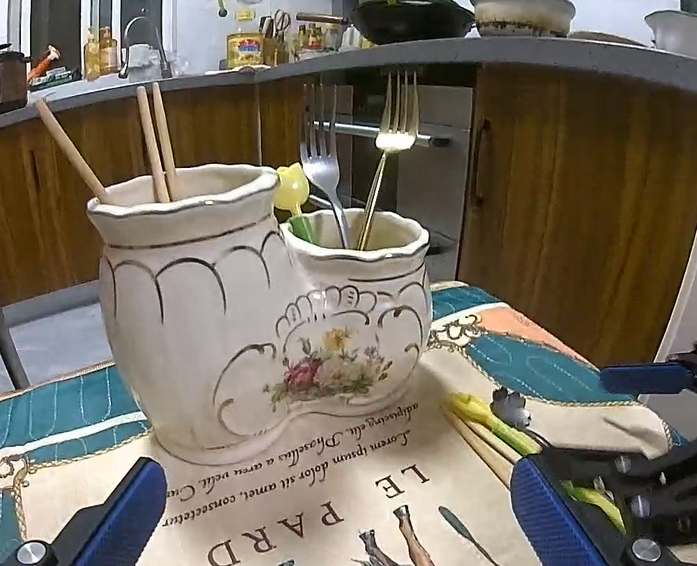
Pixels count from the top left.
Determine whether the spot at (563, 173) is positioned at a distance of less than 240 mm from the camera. no
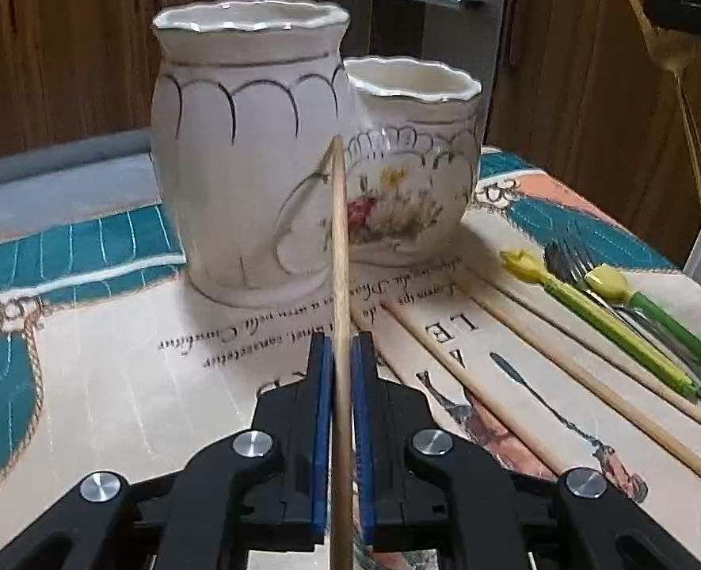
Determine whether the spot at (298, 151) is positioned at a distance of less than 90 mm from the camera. no
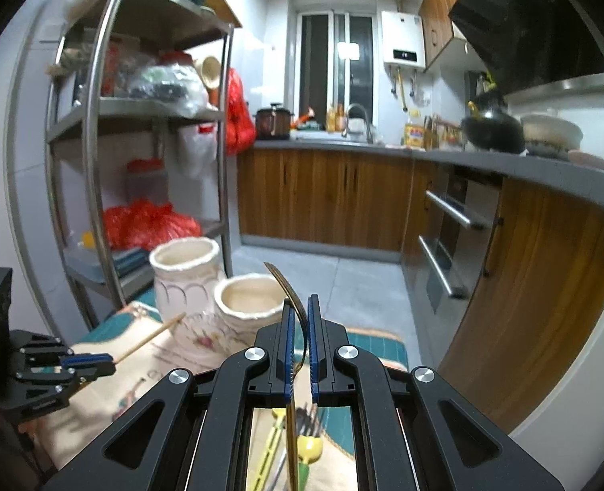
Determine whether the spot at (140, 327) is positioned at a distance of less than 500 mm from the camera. yes
